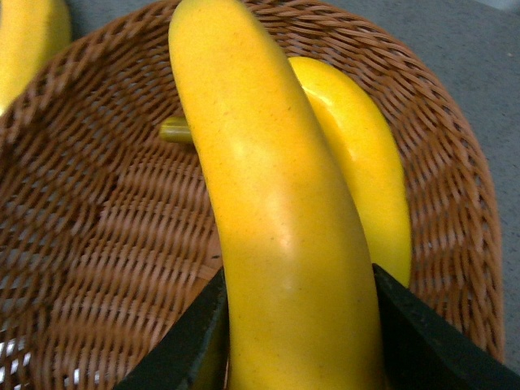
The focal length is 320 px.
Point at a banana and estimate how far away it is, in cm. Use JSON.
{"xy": [305, 327], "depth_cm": 6.9}
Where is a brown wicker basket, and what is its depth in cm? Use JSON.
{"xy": [109, 240], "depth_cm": 20.1}
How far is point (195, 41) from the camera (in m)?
0.09
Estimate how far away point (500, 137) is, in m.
0.28
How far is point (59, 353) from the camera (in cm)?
17.0
